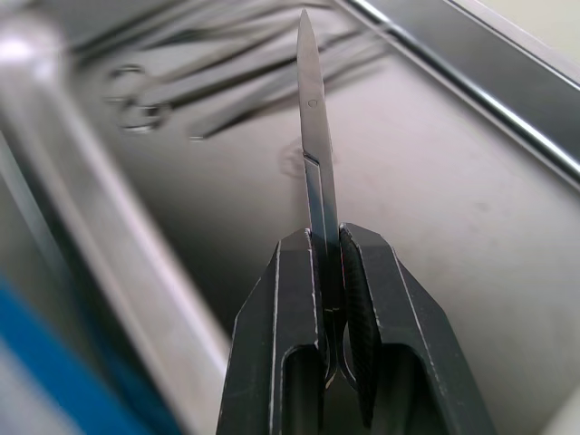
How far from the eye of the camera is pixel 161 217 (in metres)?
0.134

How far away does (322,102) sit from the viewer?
0.110 meters

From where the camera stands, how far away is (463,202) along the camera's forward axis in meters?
0.138

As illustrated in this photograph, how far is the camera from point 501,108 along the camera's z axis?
0.155 meters

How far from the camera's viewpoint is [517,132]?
0.150 meters

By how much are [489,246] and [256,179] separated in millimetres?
91

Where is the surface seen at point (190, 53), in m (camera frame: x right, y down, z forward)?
(-0.049, -0.077, 0.170)

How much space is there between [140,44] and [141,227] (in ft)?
0.326

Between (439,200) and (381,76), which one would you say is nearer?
(439,200)

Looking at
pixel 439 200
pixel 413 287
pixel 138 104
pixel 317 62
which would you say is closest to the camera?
pixel 413 287

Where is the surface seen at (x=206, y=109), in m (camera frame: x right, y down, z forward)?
(-0.038, -0.046, 0.155)

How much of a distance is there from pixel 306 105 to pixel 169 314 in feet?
0.268

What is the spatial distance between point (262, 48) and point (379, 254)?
0.440 ft

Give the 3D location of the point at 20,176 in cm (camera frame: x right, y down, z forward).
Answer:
(-11.1, -1.6, 14.3)

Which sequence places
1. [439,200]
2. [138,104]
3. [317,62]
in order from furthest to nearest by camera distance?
[138,104] > [439,200] > [317,62]

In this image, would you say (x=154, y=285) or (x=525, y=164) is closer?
(x=154, y=285)

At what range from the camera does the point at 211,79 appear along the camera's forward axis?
0.534 feet

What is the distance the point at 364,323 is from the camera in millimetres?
65

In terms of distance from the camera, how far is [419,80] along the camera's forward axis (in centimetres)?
16.4

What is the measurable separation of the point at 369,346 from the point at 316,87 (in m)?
0.082

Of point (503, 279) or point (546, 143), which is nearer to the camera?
point (503, 279)

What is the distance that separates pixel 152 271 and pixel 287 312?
0.080 m

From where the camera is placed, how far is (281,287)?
67 millimetres
